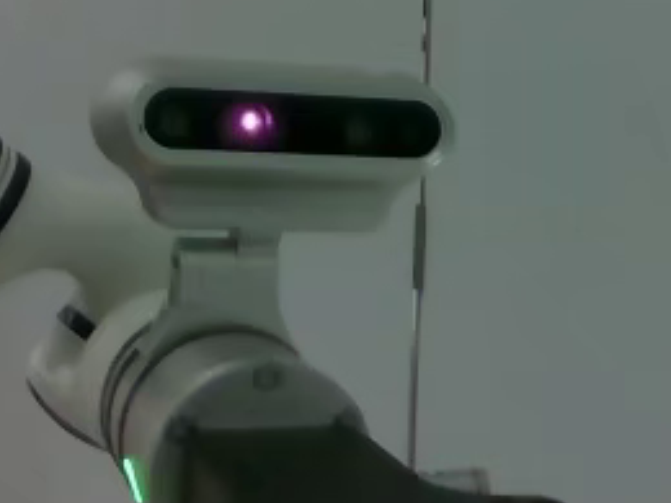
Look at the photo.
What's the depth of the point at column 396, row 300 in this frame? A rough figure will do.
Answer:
723 millimeters
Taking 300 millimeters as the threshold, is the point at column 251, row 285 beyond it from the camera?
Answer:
yes
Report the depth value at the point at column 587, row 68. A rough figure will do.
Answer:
705 millimeters
